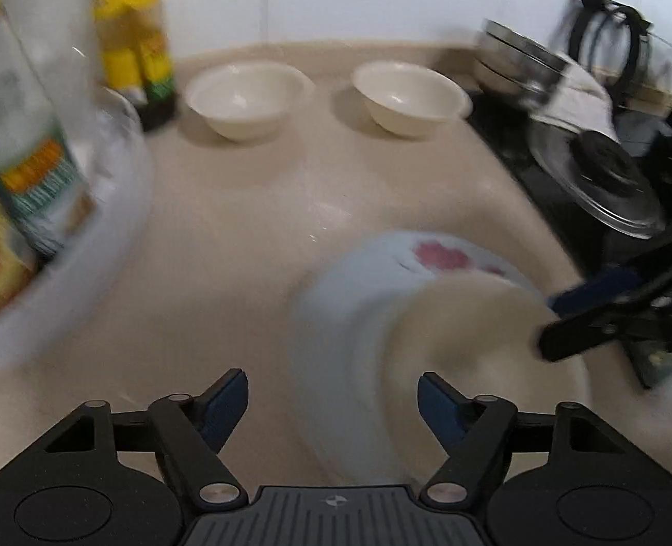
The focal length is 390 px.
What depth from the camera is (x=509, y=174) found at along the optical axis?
0.353 m

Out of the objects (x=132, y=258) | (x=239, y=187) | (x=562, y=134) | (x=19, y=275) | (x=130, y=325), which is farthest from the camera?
(x=562, y=134)

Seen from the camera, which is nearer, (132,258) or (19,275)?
(19,275)

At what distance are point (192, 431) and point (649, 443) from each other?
315 mm

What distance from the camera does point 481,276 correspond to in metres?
0.185

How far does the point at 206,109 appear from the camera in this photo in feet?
1.055

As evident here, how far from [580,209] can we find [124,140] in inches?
16.86

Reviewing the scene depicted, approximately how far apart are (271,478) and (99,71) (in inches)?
14.77

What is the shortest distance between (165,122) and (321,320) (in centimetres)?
28.6

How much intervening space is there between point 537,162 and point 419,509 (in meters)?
0.401

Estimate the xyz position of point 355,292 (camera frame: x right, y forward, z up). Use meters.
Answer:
(0.010, 0.208, -0.010)

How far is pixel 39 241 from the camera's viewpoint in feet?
0.651

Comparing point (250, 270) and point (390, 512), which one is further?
point (250, 270)

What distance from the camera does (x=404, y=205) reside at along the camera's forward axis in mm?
310

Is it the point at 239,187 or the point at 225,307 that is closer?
the point at 225,307

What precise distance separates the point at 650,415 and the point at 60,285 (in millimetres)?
433

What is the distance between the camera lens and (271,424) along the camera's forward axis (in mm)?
205

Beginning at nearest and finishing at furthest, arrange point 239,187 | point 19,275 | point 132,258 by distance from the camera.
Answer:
1. point 19,275
2. point 132,258
3. point 239,187

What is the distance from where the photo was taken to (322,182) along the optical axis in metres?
0.317

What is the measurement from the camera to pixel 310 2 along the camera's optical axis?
355 millimetres

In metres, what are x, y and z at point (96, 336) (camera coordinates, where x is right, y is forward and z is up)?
(-0.162, 0.223, -0.041)

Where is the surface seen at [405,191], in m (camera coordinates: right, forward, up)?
(0.059, 0.319, 0.069)

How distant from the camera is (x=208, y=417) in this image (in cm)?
10.3
